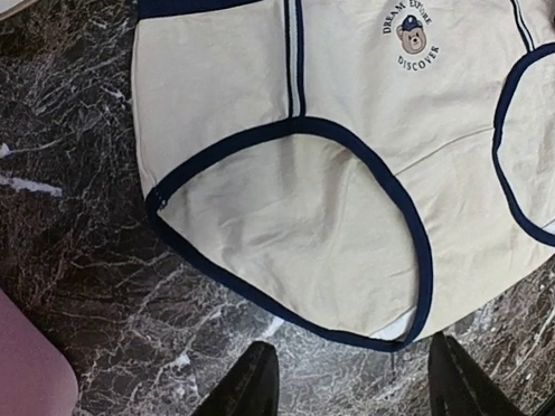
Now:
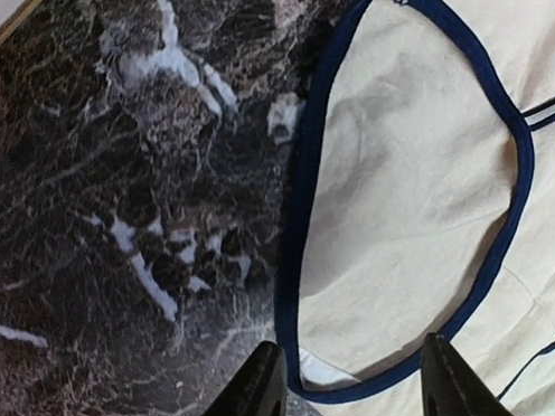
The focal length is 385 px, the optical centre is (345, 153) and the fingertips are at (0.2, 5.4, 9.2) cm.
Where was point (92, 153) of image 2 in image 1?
[124, 51]
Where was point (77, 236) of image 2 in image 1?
[104, 106]
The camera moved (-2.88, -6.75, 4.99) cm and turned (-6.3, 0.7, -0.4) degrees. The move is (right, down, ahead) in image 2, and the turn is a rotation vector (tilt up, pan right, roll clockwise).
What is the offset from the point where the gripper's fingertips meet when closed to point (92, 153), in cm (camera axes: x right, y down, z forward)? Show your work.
Same point in image 1: (124, 51)
Lens distortion: too large to triangulate
Depth by eye ≈ 10.3 cm
Right of the camera ≈ -8.0 cm
Down from the camera ≈ 0.0 cm
From the fingertips = (right, down, depth) − fingertips = (-8.0, 0.0, 10.3) − (0.2, 5.4, 9.2) = (-8.2, -5.4, 1.1) cm
Would closing now pinch that exact spot? no
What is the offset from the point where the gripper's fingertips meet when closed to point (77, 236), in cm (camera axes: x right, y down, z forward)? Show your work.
Same point in image 1: (104, 106)
Lens distortion: too large to triangulate
Depth by eye ≈ 10.3 cm
Right of the camera ≈ -8.8 cm
Down from the camera ≈ 2.7 cm
From the fingertips = (right, down, depth) − fingertips = (-8.8, 2.7, 10.3) − (0.2, 5.4, 9.2) = (-9.0, -2.7, 1.1) cm
Would closing now pinch that exact spot? no
